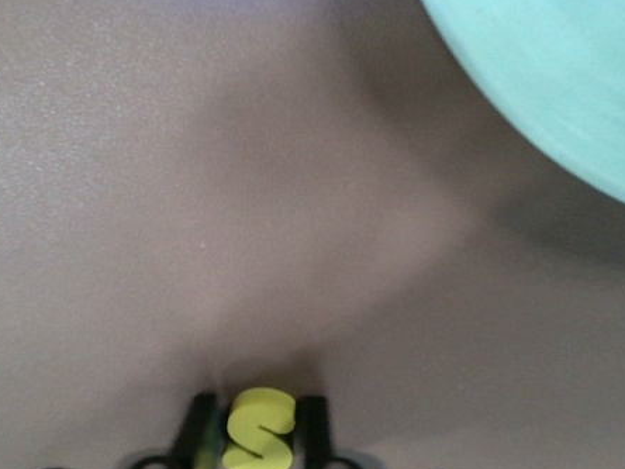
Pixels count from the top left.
<question>Less than 5 centimeters from the camera: is that where the green plate near column 607, row 33 is? Reply YES or NO.</question>
<answer>NO</answer>
<question>Less than 8.4 centimeters from the camera: is that where the surface at column 401, row 389 is? Reply YES or NO.</question>
<answer>NO</answer>
<question>Less than 6 centimeters from the camera: is that where the surface at column 41, row 334 is? Reply YES or NO.</question>
<answer>NO</answer>
<question>Less than 9 centimeters from the camera: is that where the surface at column 527, row 327 is? Reply YES or NO.</question>
<answer>NO</answer>
